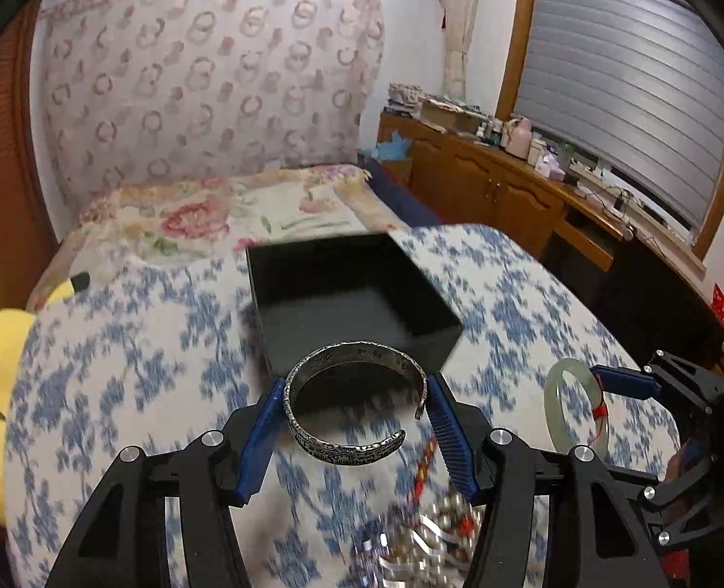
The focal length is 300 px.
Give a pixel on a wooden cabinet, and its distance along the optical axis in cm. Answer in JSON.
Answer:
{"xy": [503, 187], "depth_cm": 130.6}

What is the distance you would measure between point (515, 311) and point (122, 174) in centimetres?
214.2

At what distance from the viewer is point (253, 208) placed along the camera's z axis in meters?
0.990

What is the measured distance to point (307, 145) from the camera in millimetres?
1892

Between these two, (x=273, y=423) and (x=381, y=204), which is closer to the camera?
(x=273, y=423)

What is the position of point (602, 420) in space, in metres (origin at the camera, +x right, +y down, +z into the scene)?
(0.156, 0.080, 0.132)

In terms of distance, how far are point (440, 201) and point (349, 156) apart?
816 millimetres

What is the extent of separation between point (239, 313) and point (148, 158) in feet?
6.234

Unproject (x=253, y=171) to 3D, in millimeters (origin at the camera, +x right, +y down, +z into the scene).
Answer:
(-744, -852, 1846)

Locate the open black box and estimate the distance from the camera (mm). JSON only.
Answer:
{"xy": [352, 299], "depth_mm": 277}

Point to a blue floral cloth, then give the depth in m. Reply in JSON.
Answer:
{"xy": [114, 387], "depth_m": 0.166}

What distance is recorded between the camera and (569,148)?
1185mm

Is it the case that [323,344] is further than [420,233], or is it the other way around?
[420,233]

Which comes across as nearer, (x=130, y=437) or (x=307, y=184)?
(x=130, y=437)

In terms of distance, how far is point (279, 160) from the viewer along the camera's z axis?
1.884 meters

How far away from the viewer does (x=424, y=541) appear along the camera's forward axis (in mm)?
122

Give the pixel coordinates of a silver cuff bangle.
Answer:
[308,431]

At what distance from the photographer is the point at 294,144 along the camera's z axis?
72.87 inches

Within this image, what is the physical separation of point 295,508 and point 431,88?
8.265 feet

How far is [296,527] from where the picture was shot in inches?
5.08

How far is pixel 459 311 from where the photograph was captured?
0.290 metres
